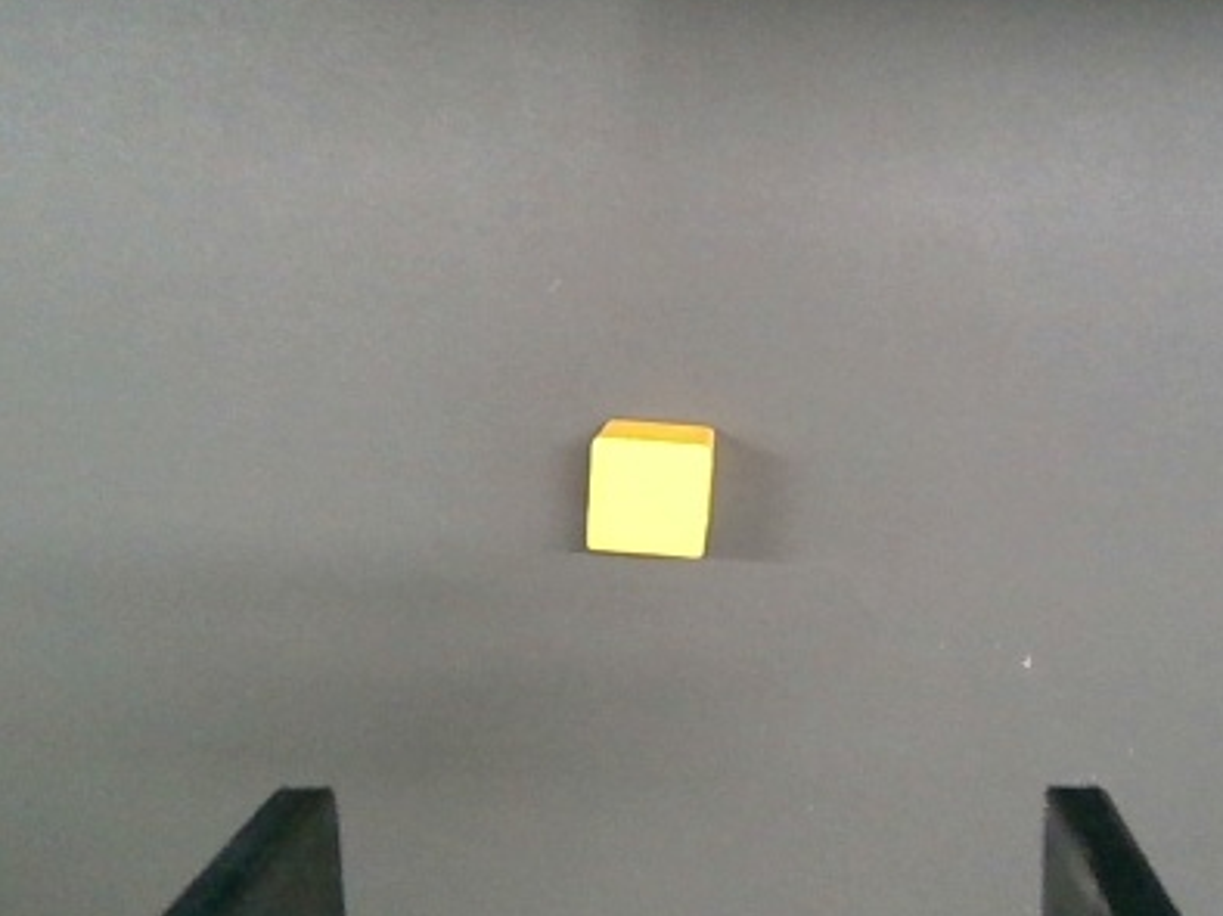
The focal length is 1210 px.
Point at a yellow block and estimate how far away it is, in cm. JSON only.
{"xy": [647, 464], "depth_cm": 51.6}
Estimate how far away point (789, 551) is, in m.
0.572
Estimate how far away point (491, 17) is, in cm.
54.1
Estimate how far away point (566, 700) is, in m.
0.582
